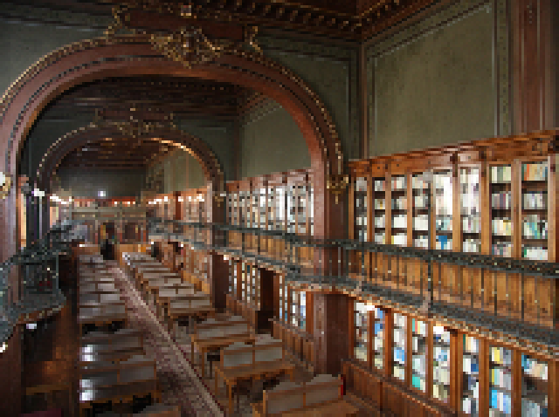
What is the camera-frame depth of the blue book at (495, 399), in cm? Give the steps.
Edges: (494, 389), (494, 408)
Actual size across the view: about 28.7 cm
Size in the image = 408 - 389 = 19 px
Focal length: about 410 px
Depth = focal length * actual size / size in the image = 410 * 28.7 / 19 = 619.3 cm
